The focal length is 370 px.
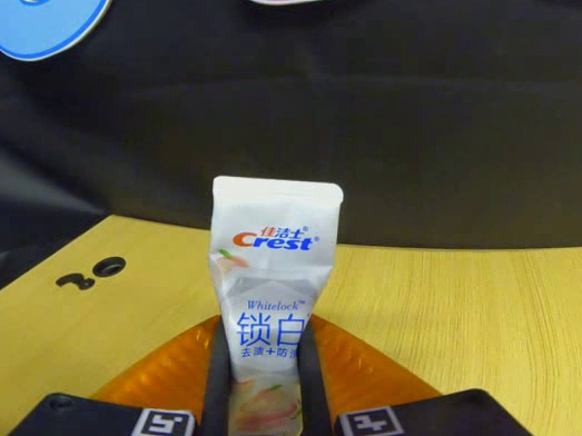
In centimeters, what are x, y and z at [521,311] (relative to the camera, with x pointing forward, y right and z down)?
(31.2, 24.3, 12.3)

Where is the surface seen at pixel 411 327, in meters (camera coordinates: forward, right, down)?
(0.333, 0.121, 0.128)

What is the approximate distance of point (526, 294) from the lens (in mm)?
330

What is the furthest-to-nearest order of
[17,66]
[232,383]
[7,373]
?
[17,66]
[7,373]
[232,383]

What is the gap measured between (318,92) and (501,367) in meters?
0.336

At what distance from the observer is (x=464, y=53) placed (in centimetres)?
23.7

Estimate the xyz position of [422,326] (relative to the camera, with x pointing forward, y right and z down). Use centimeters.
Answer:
(33.2, 13.2, 12.8)

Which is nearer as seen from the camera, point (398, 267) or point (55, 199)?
point (398, 267)

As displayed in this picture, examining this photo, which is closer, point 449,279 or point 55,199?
point 449,279

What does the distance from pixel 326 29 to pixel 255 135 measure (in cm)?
14.7

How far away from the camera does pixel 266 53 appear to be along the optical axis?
281mm

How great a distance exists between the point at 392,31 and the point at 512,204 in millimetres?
248

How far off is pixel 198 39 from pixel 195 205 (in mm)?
270

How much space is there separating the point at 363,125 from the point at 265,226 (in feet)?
0.774

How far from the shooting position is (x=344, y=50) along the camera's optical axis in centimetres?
26.3

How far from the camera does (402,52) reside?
0.252 meters

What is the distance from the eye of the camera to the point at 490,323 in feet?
1.025

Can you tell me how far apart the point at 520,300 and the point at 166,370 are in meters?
0.369

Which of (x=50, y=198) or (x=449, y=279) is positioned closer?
(x=449, y=279)

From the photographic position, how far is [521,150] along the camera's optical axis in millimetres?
291

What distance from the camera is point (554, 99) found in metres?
0.240

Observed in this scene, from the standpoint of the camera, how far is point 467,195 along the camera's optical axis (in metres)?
0.352

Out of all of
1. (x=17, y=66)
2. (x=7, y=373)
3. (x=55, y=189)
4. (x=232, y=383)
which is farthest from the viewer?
(x=55, y=189)
